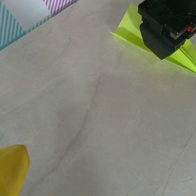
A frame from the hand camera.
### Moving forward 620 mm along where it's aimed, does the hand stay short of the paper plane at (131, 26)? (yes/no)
No.

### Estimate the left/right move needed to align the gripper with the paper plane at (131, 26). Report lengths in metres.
0.028 m to the right.

